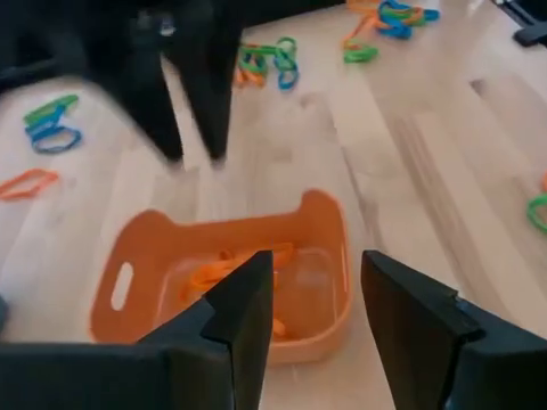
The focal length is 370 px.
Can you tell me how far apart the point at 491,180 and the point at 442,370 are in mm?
265

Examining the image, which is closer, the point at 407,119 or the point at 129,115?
the point at 129,115

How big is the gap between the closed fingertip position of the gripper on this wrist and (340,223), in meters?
0.116

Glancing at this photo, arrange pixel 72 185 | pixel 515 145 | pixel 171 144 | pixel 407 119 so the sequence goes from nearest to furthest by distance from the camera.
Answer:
pixel 171 144 → pixel 515 145 → pixel 407 119 → pixel 72 185

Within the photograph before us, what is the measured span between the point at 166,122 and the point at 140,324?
0.136 metres

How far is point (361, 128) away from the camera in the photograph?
35.5 centimetres

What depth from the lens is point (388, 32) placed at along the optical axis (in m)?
0.449

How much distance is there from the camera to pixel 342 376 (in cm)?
21.8

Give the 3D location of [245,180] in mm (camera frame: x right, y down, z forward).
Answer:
(-26, -23, 346)

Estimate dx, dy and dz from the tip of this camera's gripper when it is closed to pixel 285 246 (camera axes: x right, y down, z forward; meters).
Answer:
(-0.005, 0.011, 0.165)

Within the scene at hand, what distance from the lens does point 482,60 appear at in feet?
1.243

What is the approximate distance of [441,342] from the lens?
6.3cm

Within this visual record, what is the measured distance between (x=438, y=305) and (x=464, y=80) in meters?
0.367

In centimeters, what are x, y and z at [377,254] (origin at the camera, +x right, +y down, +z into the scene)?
(2.9, 1.4, 10.2)

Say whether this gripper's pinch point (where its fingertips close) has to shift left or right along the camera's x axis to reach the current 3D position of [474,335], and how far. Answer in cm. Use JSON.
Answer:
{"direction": "right", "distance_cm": 1.9}

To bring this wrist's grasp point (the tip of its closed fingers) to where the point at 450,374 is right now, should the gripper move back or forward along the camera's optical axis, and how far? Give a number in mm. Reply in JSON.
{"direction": "back", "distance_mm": 48}

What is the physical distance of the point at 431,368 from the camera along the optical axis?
0.067m

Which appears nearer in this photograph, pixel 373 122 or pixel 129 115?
pixel 129 115

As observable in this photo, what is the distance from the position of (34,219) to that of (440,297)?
41.3cm

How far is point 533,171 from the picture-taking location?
27.8 cm

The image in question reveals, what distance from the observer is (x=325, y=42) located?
471 mm

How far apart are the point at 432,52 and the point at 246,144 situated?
234 mm

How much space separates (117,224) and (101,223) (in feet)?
0.062

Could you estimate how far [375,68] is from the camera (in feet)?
1.349

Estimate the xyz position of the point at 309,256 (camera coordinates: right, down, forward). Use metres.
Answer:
(0.027, 0.038, 0.270)

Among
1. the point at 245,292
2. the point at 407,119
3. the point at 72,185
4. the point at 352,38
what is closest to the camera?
the point at 245,292

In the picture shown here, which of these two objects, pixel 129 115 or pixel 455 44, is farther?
pixel 455 44
